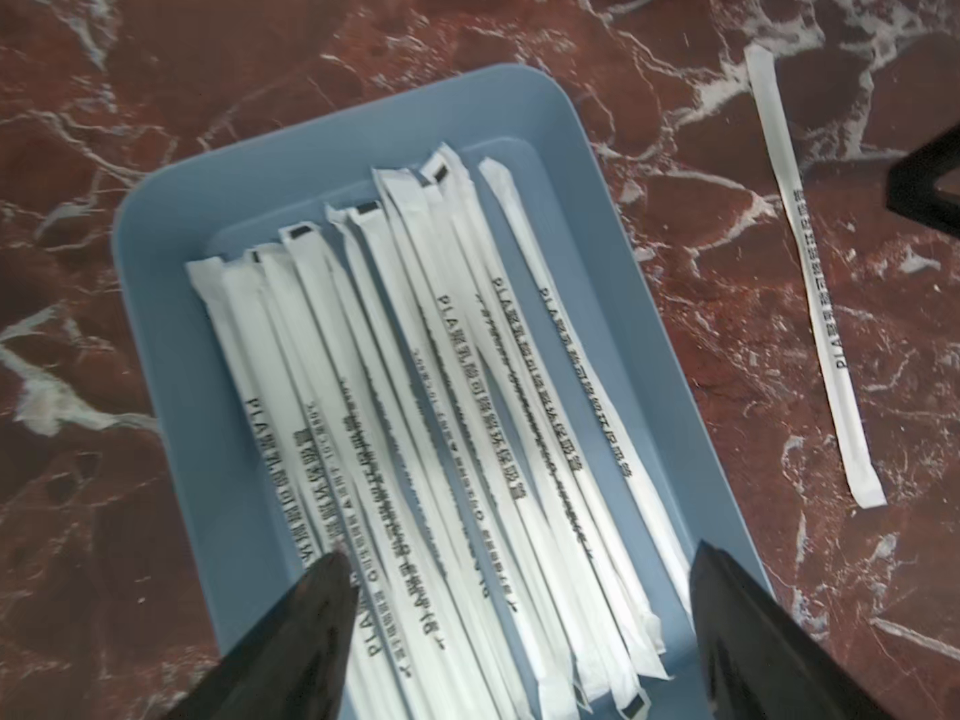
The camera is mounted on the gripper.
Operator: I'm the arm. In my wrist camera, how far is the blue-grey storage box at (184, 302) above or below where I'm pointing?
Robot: up by 0.6 cm
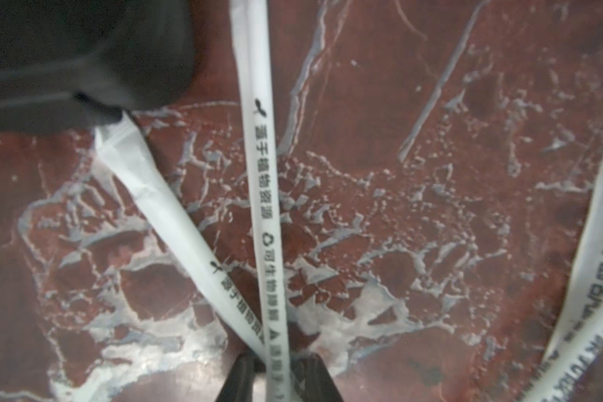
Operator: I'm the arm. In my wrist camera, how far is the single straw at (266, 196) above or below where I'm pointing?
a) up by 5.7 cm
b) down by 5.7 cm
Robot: a) up by 5.7 cm
